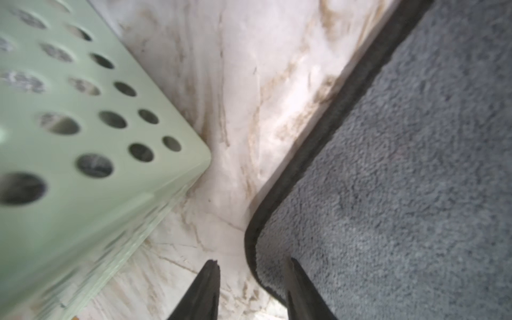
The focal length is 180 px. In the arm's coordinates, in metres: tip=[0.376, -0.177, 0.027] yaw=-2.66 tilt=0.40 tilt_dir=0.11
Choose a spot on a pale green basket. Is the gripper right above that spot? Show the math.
Pale green basket: at (104, 156)
Going straight down, the gripper lands at: (261, 248)
Error right in the image ≈ -0.033 m
Error up in the image ≈ 0.065 m
Image right, in the arm's axes = (cos(yaw), sin(yaw)) = (cos(-2.66), sin(-2.66)) = (-0.886, -0.463)
Image up, in the arm's axes = (-sin(yaw), cos(yaw)) = (0.463, -0.886)
Move = error right × image right + error up × image up = -0.033 × (-0.886, -0.463) + 0.065 × (0.463, -0.886) = (0.059, -0.042) m
Target = tip + move = (0.376, -0.177) + (0.059, -0.042) = (0.435, -0.219) m
Length of the move = √(0.059² + (-0.042)²) = 0.072 m
Lined up (within 0.02 m)? 0.072 ≥ 0.02, so no
